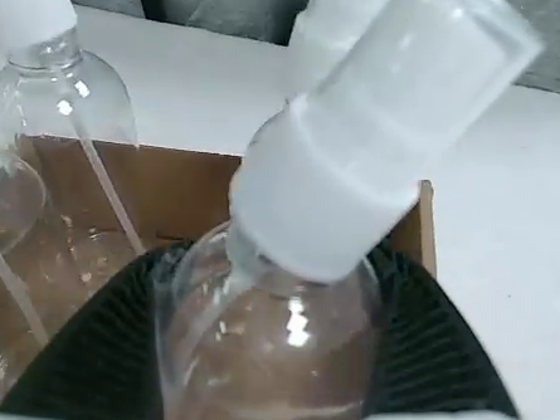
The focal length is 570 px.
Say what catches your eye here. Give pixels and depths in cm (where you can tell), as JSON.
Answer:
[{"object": "clear bottle", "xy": [266, 372]}, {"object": "cardboard box", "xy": [196, 175], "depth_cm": 27.4}]

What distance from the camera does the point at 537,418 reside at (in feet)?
0.786

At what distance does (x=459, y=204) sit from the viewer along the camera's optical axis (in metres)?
0.340

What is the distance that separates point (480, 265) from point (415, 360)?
223 millimetres

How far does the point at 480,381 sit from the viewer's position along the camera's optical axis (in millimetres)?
91

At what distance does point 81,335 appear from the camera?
101mm

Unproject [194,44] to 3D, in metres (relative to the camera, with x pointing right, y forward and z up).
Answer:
(-0.071, 0.465, 0.137)

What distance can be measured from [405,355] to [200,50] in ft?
1.322

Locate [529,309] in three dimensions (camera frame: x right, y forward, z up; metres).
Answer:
(0.123, 0.282, -0.049)

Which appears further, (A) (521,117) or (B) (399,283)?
(A) (521,117)

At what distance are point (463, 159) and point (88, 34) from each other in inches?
12.45

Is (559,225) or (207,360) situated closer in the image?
(207,360)

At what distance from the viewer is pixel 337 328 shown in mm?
107

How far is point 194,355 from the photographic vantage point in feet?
0.355

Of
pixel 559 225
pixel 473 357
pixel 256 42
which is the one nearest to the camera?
pixel 473 357

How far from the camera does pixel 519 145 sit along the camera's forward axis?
0.383 m

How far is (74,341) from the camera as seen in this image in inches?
3.90

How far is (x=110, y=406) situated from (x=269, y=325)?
0.030 m
